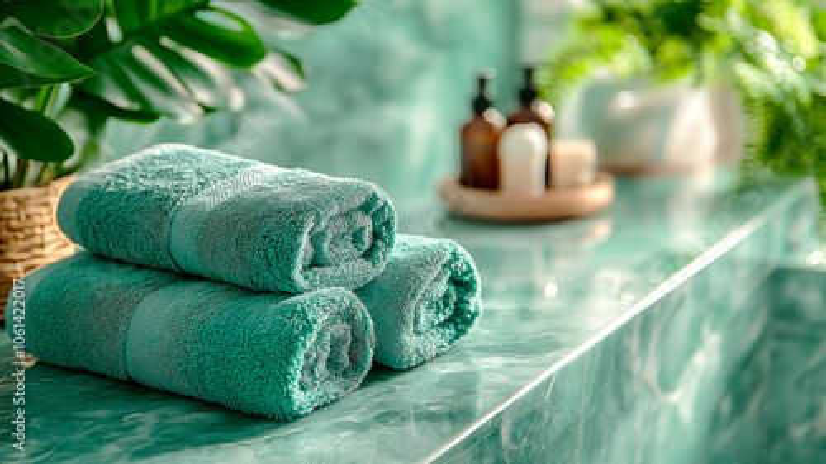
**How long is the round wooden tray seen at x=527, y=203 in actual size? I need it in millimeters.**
Probably 229 millimeters.

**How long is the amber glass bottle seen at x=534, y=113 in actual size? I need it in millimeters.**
Probably 165 millimeters.

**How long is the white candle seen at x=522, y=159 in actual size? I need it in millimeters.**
Probably 92 millimeters.

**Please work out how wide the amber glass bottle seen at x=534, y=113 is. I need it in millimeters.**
I'd estimate 65 millimeters.

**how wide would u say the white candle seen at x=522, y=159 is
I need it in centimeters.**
About 6.3 centimeters, judging by the image.

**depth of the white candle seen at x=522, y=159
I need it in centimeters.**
About 183.5 centimeters from the camera.

